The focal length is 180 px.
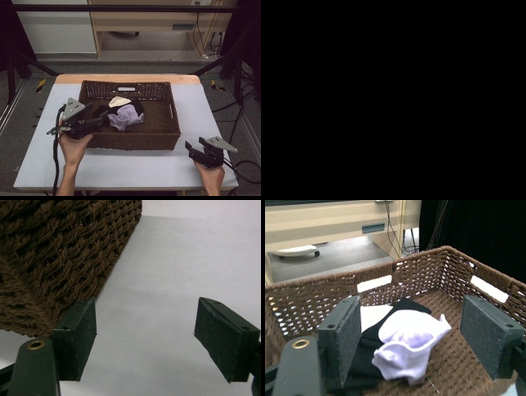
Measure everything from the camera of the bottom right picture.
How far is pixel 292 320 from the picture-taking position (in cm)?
30.7

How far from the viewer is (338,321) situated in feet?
0.246

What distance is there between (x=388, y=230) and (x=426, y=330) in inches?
60.73

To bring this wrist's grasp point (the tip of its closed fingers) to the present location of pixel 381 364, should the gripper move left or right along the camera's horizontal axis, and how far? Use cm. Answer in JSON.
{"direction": "left", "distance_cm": 2.8}

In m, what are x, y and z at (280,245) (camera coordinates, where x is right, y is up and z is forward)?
(-0.853, 0.389, 1.288)

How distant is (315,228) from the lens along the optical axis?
1339mm

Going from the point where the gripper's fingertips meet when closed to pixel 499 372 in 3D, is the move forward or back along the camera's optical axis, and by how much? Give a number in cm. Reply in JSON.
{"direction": "back", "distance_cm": 3.9}

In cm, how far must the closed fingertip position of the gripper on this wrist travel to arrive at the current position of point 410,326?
19.5

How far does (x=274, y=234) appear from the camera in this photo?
1.229m

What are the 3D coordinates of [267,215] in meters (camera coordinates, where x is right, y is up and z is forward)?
(-0.847, 0.546, 1.147)

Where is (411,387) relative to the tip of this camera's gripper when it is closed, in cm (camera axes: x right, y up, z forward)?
(1.7, -13.2, 16.1)

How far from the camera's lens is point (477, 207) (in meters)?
1.347

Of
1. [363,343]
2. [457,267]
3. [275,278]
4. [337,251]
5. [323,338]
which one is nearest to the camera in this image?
[323,338]

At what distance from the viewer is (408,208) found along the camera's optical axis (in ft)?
5.337

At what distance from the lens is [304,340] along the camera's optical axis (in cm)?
6.8

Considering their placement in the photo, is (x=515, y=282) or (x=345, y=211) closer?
(x=515, y=282)

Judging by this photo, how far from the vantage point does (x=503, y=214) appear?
3.893 ft

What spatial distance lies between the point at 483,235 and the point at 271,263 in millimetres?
1957

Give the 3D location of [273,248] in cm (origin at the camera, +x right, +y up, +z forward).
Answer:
(-89.5, 36.2, 127.7)

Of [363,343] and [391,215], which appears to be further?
[391,215]

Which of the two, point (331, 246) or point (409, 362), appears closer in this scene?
point (409, 362)

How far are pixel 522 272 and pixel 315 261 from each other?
1.788m

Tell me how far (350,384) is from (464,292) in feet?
0.994

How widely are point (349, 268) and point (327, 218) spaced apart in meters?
0.513

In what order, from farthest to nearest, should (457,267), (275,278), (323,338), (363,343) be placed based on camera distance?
1. (275,278)
2. (457,267)
3. (363,343)
4. (323,338)

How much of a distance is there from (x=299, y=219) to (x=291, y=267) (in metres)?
0.616

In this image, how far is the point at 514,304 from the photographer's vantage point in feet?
1.040
